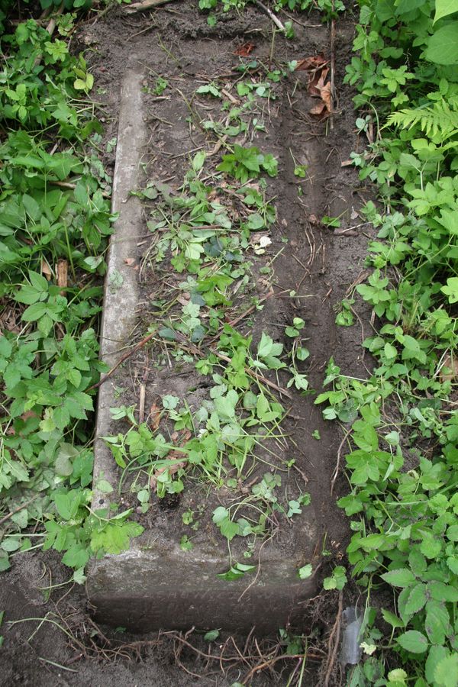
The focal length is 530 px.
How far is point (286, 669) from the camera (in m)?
2.254
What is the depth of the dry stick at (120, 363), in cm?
250.6
